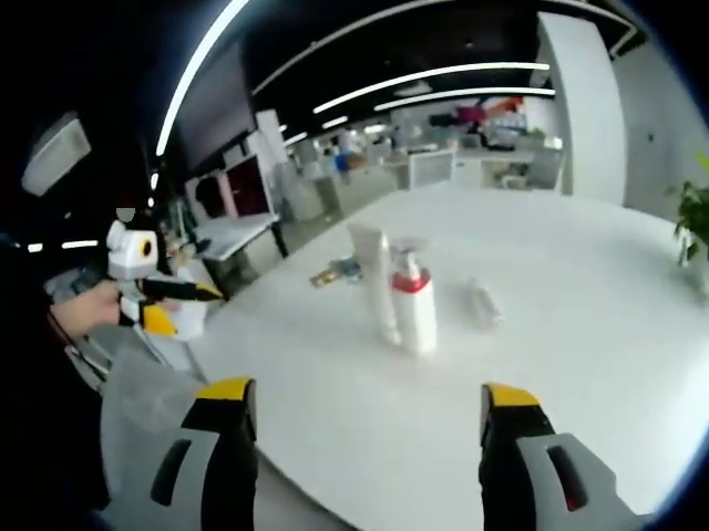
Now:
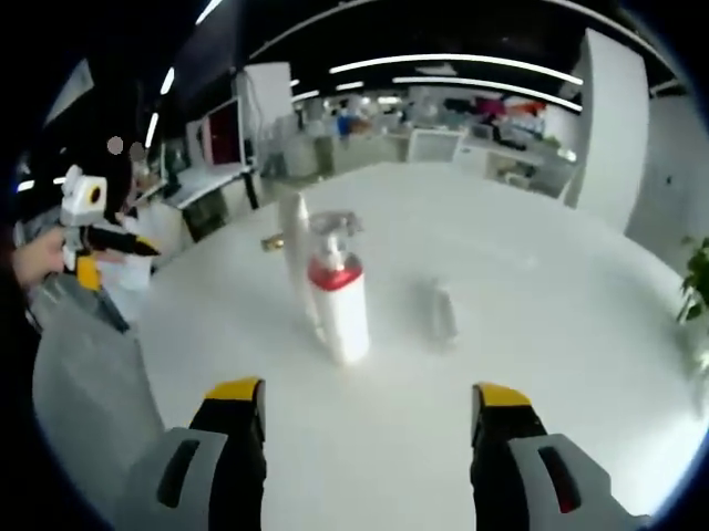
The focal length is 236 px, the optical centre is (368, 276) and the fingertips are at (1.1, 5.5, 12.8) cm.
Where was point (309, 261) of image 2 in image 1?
[390, 277]
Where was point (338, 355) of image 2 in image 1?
[414, 349]
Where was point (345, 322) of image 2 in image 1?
[421, 321]
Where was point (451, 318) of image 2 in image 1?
[491, 304]
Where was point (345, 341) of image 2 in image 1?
[420, 336]
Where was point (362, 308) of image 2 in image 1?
[432, 307]
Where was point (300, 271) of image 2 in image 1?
[379, 288]
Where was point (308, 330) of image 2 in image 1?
[379, 337]
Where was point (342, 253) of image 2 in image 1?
[418, 266]
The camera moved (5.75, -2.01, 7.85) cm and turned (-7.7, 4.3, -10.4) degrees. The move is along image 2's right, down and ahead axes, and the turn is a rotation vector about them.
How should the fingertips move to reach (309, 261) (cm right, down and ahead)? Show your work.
Match in image 1: (390, 277)
Lens distortion: small
Corrected for the turn = (390, 277) rotated by (7.7, -4.3, 10.4) degrees = (375, 248)
Disparity in x = 375 - 309 = 66 px
Pixels from centre = 375 - 368 = 7 px
Depth = (focal length × move right - pixels from centre × move ahead) / disparity = (236 × 5.75 - 7 × 7.85) / 66 = (1357 - 54.95) / 66 = 1302.05 / 66 = 19.7 cm
Right of the camera ≈ -5.1 cm
Down from the camera ≈ -1.3 cm
Offset = (right, down, depth) - fingertips = (-5.1, -1.3, 19.7) - (1.1, 5.5, 12.8) = (-6.2, -6.8, 6.9) cm
Between the fingers? no
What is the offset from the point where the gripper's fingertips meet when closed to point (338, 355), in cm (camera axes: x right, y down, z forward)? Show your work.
Match in image 1: (414, 349)
Lens distortion: too large to triangulate
Depth ≈ 24.1 cm
Right of the camera ≈ -3.2 cm
Down from the camera ≈ 8.5 cm
Offset = (right, down, depth) - fingertips = (-3.2, 8.5, 24.1) - (1.1, 5.5, 12.8) = (-4.3, 3.0, 11.3) cm
Between the fingers? no
